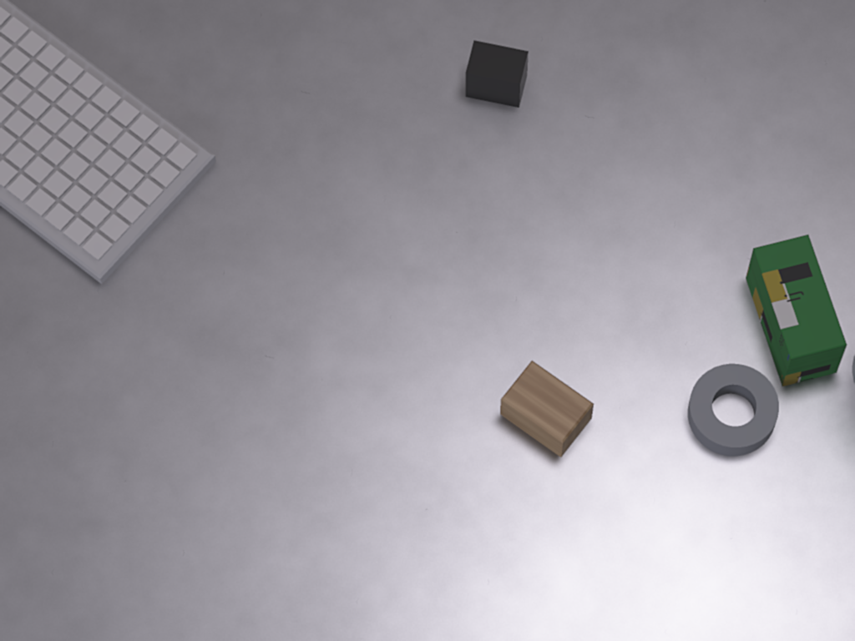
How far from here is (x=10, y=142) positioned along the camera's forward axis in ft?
6.472

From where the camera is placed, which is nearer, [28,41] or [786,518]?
[786,518]

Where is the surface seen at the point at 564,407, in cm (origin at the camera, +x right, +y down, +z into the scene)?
(9.8, 6.2, 186.9)

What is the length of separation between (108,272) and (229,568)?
0.246m

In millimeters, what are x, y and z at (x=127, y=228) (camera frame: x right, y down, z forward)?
(-223, -69, 1945)

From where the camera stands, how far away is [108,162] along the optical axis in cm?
196.5

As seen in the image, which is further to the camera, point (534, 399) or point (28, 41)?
point (28, 41)

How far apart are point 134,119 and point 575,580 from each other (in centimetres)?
48.6

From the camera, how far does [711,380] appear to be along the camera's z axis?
1892 mm

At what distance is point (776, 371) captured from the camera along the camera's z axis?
1914 millimetres

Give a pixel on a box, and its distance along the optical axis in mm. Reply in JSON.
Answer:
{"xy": [795, 310], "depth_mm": 1870}

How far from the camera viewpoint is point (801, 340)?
186.1cm

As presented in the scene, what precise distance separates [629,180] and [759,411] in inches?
8.34

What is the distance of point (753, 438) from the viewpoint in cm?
187.5

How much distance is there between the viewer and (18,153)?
196.9 centimetres

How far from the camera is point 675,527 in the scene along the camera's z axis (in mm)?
1870

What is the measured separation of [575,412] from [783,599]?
197 millimetres
